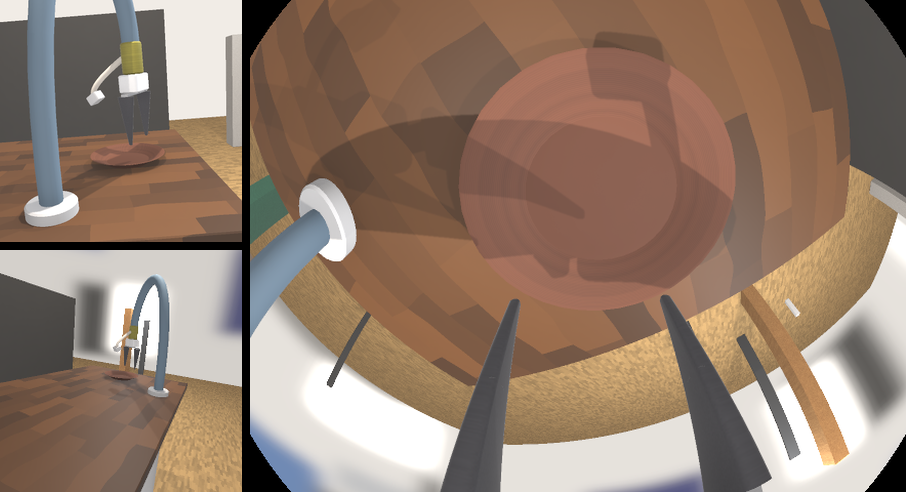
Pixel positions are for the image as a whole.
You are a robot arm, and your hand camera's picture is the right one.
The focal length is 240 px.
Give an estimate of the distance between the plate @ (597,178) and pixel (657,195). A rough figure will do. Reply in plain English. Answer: Around 5 cm.
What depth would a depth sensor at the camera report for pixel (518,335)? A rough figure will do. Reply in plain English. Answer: Roughly 24 cm.
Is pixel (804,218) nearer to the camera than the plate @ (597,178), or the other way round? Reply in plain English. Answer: It's the plate @ (597,178).
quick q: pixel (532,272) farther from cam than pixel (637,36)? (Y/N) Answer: Y
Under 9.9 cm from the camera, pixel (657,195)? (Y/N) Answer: N
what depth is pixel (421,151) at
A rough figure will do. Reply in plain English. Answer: It's roughly 13 cm from the lens.
